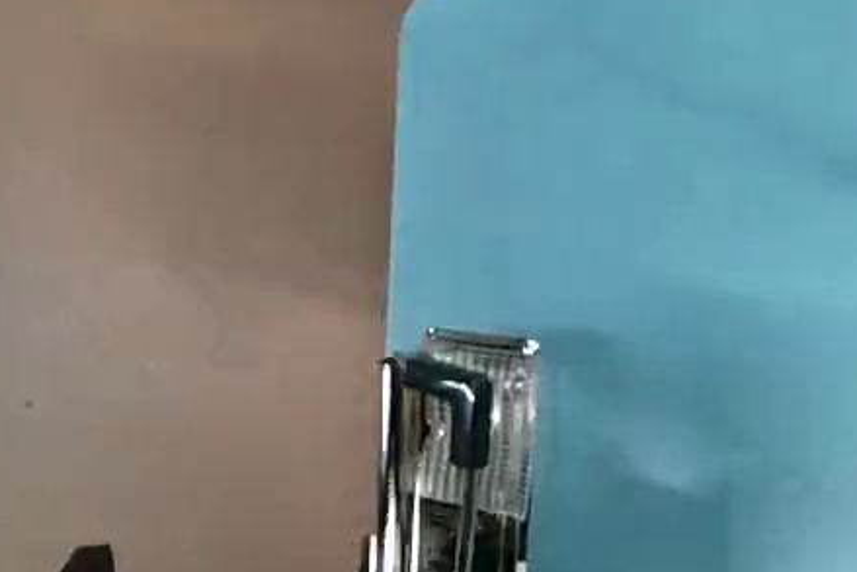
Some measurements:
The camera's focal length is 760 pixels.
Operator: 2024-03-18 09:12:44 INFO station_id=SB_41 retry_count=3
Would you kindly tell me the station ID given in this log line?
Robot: The station ID is SB_41.
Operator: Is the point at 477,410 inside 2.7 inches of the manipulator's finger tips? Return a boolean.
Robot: True
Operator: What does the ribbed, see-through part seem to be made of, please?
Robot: Clear plastic
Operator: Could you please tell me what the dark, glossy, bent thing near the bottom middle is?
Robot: A black L-shaped piece, exact identity unclear
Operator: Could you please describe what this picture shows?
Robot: A close view shows a flat blue surface with a shiny metal and clear ribbed plastic mechanism at its edge, next to a plain brownish surface.
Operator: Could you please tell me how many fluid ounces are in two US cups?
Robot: Two US cups contain 16 US fluid ounces.
